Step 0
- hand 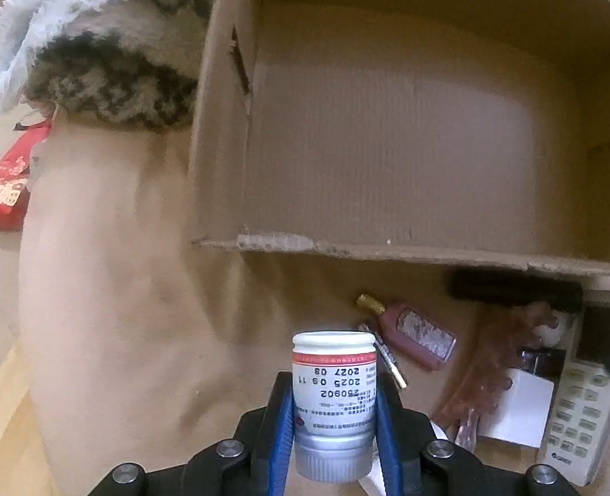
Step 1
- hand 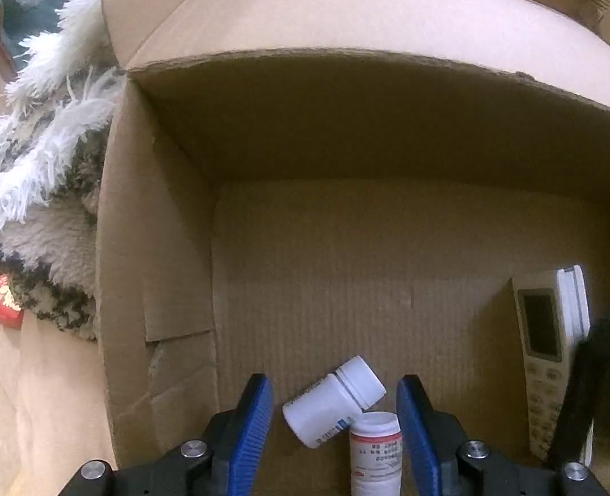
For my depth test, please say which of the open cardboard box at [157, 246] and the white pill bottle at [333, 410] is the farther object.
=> The white pill bottle
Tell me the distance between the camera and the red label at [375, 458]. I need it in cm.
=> 14.3 centimetres
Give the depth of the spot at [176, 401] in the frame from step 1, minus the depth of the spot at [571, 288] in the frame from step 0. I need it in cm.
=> -5.5 centimetres
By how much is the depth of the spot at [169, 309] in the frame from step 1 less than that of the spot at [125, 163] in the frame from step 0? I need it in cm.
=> 9.1 centimetres
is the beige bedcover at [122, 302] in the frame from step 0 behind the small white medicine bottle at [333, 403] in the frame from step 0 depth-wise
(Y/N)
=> Y
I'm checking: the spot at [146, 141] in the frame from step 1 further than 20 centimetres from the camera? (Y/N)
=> N
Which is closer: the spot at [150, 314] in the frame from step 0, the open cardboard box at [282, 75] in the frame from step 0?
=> The spot at [150, 314] in the frame from step 0
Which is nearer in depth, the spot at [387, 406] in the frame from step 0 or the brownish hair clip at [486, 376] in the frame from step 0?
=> The spot at [387, 406] in the frame from step 0
